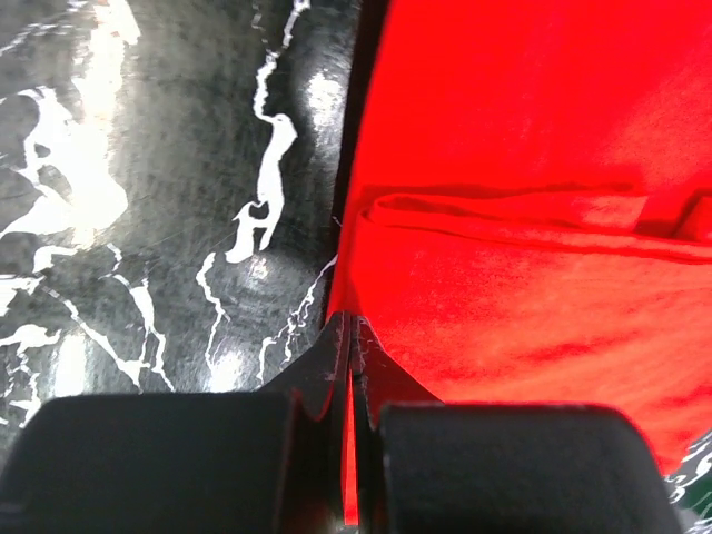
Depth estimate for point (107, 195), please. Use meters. 0.127 meters
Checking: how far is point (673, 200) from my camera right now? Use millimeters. 168 millimeters
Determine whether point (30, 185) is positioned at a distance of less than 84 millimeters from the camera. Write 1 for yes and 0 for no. 0
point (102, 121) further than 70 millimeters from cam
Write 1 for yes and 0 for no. 1
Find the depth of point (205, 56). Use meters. 0.114 meters
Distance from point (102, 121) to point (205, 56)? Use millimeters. 33 millimeters
